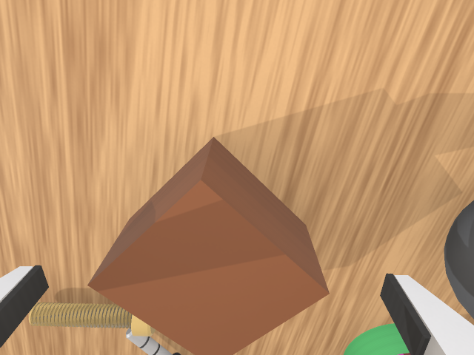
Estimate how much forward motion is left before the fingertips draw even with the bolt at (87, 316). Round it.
0.02 m

